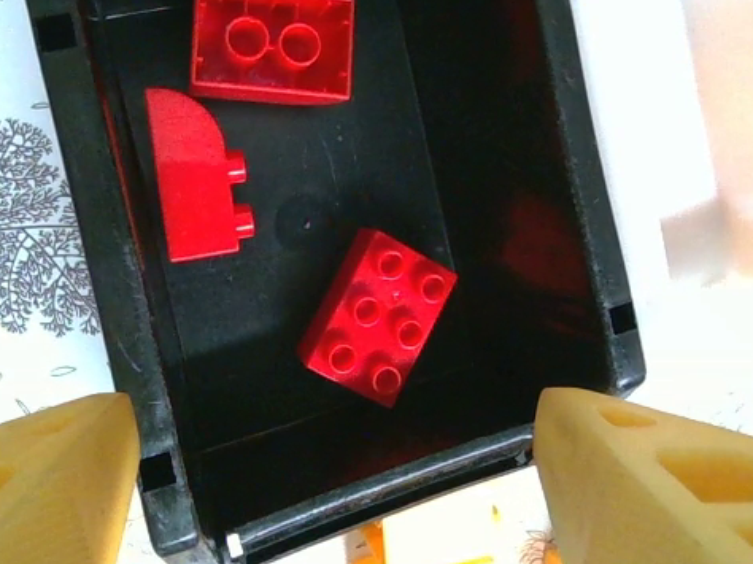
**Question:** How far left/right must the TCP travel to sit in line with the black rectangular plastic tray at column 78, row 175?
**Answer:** 50mm to the left

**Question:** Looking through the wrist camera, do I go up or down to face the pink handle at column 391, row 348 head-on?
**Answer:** Not in frame

